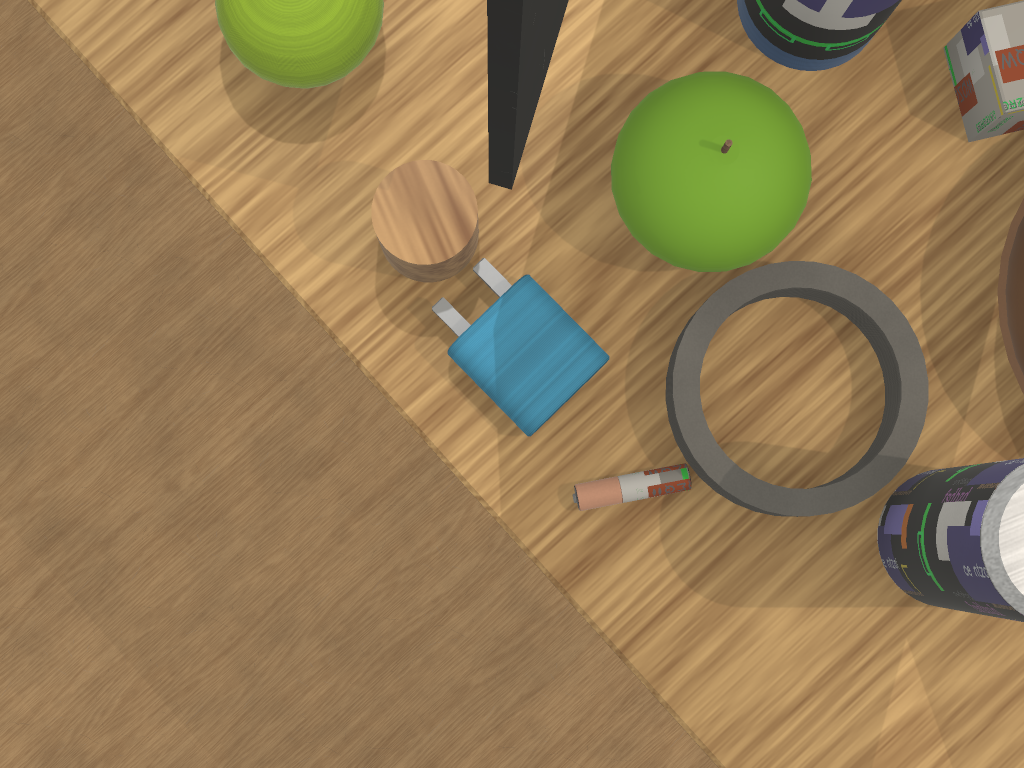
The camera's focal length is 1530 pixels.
> What's the camera depth reading for the cylinder at column 426, row 220 in mm? Number only.
563
> depth from camera for the plug at column 522, row 349
I need it in mm. Number only.
577
> How far does the camera sit from the battery at column 632, row 487 in mm? Number only.
585
